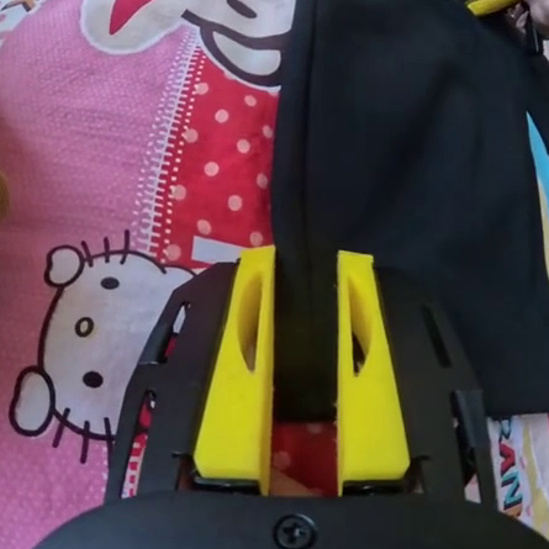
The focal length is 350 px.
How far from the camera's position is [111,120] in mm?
138

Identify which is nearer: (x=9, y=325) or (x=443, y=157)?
(x=9, y=325)

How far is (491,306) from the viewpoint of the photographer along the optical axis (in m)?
0.181

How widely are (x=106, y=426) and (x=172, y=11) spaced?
21.6 cm

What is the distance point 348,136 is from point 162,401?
161mm

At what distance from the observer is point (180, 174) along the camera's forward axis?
143 mm

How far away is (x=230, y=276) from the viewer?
0.363 feet

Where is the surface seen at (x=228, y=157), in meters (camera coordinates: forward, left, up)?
(0.153, 0.021, 0.053)

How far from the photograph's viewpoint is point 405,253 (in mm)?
171

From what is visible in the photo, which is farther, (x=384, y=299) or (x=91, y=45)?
(x=91, y=45)

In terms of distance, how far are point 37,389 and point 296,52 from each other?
206 mm

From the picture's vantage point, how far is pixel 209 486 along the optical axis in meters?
0.063

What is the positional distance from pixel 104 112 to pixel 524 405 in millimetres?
263

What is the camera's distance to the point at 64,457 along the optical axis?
90mm

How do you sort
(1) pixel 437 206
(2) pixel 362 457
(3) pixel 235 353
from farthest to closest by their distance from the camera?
(1) pixel 437 206 → (3) pixel 235 353 → (2) pixel 362 457

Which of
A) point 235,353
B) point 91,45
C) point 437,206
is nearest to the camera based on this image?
point 235,353

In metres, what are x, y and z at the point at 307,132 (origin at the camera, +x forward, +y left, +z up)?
(0.169, -0.016, 0.073)

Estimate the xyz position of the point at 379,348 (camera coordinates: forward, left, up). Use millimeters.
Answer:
(86, -27, -19)

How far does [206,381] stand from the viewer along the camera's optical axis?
0.263 feet

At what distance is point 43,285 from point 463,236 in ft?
0.692

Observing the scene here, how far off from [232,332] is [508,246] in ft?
0.669

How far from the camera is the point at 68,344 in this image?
104mm

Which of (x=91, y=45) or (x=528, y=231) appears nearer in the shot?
(x=91, y=45)
